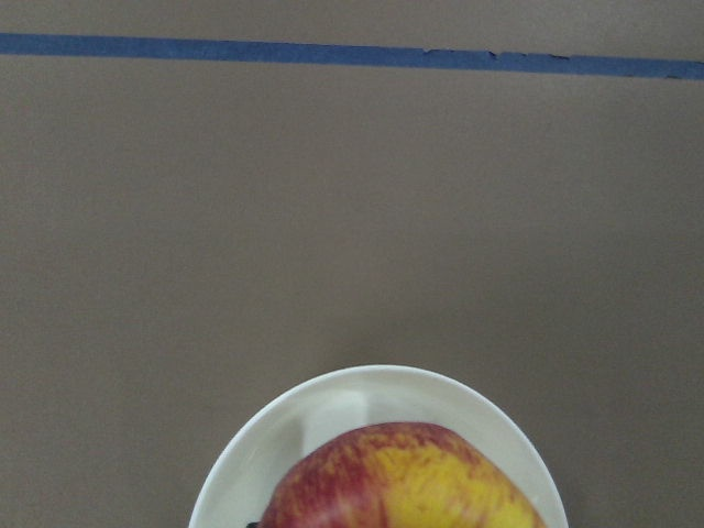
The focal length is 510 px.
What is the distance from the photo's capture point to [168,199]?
215mm

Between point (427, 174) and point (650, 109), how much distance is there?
0.113 metres

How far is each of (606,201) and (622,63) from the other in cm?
7.0

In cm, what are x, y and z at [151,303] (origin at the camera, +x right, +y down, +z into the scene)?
(-8.2, 1.5, 20.8)

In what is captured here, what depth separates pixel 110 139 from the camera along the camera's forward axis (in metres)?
0.217

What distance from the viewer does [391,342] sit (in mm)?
213

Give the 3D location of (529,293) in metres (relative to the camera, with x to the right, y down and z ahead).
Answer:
(0.077, 0.011, 0.222)

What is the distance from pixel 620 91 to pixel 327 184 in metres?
0.146

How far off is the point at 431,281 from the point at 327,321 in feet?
0.157

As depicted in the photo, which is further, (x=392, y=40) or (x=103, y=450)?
(x=392, y=40)

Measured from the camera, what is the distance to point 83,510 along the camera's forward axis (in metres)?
0.195

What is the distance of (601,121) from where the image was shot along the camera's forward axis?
0.237 metres

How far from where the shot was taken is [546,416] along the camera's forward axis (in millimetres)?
214

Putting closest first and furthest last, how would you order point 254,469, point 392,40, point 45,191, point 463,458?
1. point 463,458
2. point 254,469
3. point 45,191
4. point 392,40

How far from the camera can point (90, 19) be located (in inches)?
8.84

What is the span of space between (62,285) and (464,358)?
16.8 cm

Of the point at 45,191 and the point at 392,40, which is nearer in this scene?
the point at 45,191

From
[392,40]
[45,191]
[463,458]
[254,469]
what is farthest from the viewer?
[392,40]

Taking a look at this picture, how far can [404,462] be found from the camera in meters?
0.144

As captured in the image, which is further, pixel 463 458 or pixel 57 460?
pixel 57 460

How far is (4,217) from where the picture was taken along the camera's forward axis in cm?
20.9

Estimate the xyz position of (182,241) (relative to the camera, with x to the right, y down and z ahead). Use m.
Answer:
(-0.071, -0.011, 0.213)

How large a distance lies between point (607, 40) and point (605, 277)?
115 mm
